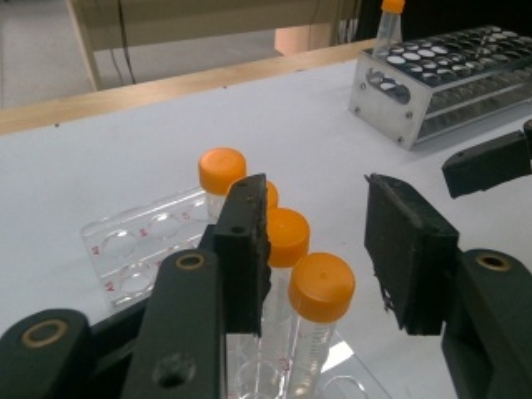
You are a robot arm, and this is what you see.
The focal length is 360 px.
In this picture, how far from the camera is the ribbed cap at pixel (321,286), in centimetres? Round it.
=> 11 centimetres from the camera.
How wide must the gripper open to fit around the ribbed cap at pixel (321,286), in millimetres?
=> 20 millimetres wide.
